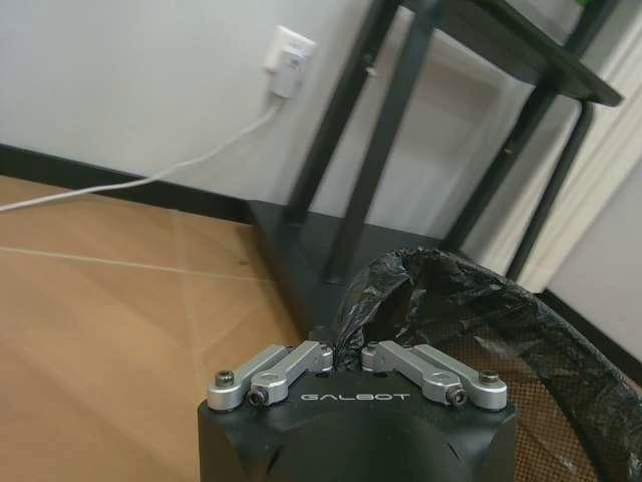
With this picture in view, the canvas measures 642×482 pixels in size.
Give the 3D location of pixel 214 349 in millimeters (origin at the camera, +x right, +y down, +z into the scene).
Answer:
(-160, 152, 585)

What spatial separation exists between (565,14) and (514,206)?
1.610ft

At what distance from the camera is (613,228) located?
124.7cm

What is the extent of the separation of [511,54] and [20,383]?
3.072 ft

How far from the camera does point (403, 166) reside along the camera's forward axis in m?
1.066

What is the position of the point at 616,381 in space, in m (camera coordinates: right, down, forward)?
(0.172, 0.078, 0.230)

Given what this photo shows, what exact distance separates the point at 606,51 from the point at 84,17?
1.129 metres

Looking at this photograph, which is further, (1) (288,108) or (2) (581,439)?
(1) (288,108)

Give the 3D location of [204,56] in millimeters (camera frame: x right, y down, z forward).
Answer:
(-225, -362, 752)

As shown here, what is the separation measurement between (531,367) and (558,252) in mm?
1215

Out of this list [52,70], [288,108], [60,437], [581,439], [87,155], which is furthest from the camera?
[288,108]

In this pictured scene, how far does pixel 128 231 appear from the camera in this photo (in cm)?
74.9

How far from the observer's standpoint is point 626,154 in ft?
3.761

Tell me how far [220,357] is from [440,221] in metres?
0.875

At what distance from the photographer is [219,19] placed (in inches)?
28.64

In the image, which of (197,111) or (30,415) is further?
(197,111)

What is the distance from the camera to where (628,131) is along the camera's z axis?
1.095m

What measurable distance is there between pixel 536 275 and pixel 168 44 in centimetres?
124.7

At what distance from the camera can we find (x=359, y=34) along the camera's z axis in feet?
2.363

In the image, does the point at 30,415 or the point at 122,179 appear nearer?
the point at 30,415

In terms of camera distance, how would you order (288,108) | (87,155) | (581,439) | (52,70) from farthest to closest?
(288,108), (87,155), (52,70), (581,439)

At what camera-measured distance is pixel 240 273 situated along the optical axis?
2.583 ft

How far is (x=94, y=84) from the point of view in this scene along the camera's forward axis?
712 millimetres
